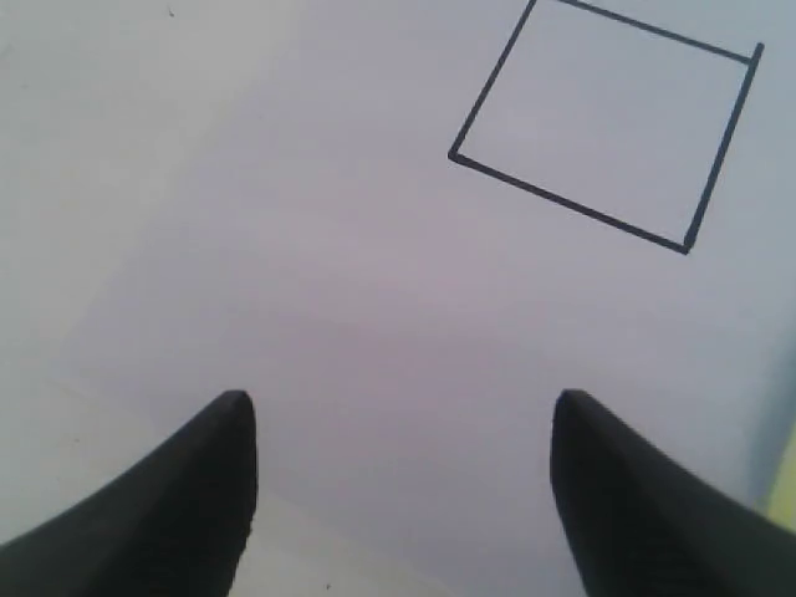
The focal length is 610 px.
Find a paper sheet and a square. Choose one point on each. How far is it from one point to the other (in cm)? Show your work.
Paper sheet: at (374, 249), depth ≈ 22.9 cm
Square: at (610, 124), depth ≈ 24.7 cm
Gap in the image plane ≈ 10.6 cm
Depth gap = 24.7 - 22.9 = 1.8 cm
Total distance = √(gap in the image plane² + depth gap²) = √(10.6² + 1.8²) = 10.8 cm
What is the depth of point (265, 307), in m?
0.22
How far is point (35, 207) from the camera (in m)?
0.24
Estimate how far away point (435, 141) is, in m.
0.25
